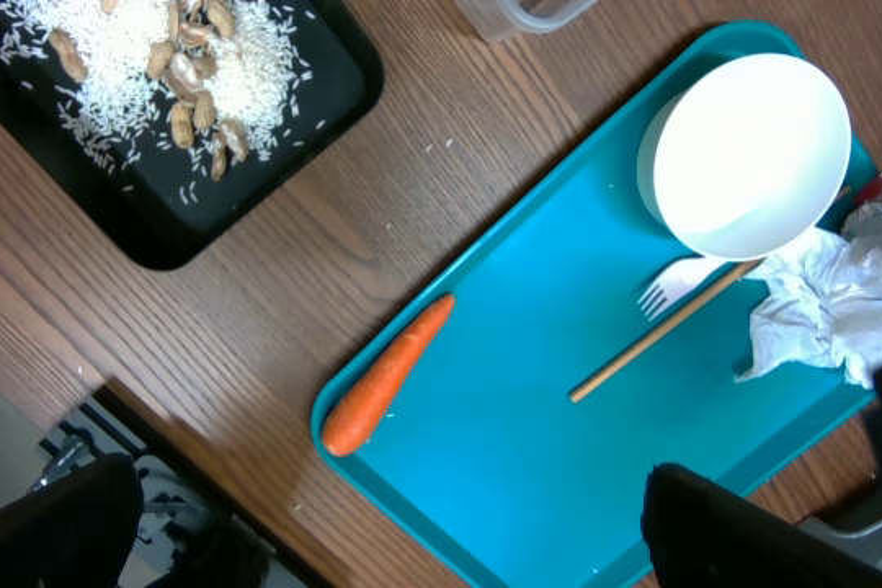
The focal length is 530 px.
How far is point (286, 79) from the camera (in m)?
0.318
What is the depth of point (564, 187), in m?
0.353
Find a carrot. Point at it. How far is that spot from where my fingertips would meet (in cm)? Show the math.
Where the fingertips would meet: pixel (389, 483), depth ≈ 9.5 cm
Carrot: pixel (356, 415), depth ≈ 35.9 cm
Ahead = object depth - fingertip depth = 35.9 - 9.5 = 26.4 cm
Right of the fingertips ≈ -2.5 cm
Down from the fingertips ≈ 4.7 cm
Total distance = √(ahead² + right² + down²) = √(26.4² + (-2.5)² + 4.7²) = 26.9 cm
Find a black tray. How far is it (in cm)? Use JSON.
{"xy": [157, 227], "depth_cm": 34.2}
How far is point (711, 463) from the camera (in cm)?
42.0
